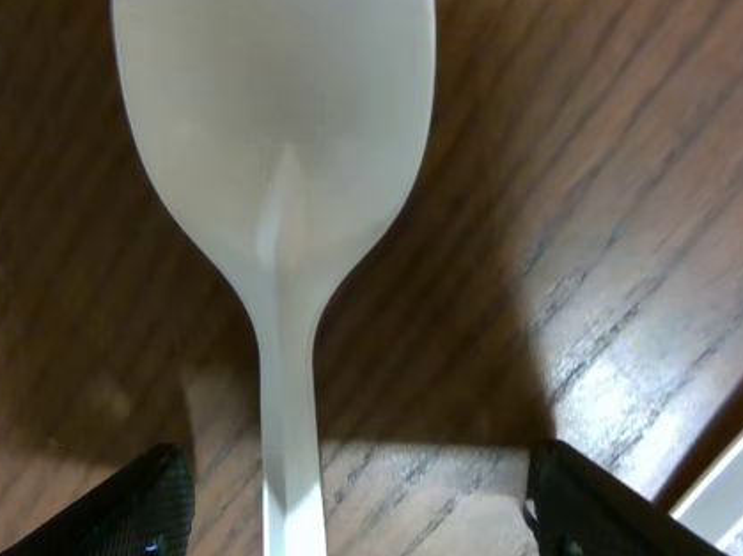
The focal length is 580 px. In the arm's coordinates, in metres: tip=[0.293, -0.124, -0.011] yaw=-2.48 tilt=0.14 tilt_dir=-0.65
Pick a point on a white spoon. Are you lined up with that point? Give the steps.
White spoon: pixel (275, 52)
Going straight down, the gripper lands at: (350, 480)
Offset right in the picture: about -0.010 m
Offset up in the picture: about 0.067 m
Picture right, in the arm's axes = (cos(yaw), sin(yaw)) = (cos(-2.48), sin(-2.48)) = (-0.789, -0.614)
Picture up, in the arm's axes = (-sin(yaw), cos(yaw)) = (0.614, -0.789)
Move = offset right * picture right + offset up * picture up = -0.010 * (-0.789, -0.614) + 0.067 * (0.614, -0.789) = (0.049, -0.047) m
Goal = tip + move = (0.293, -0.124) + (0.049, -0.047) = (0.342, -0.171) m
Distance to move = sqrt(0.049^2 + (-0.047)^2) = 0.068 m
Lined up (within 0.02 m)? 0.068 >= 0.02, so no
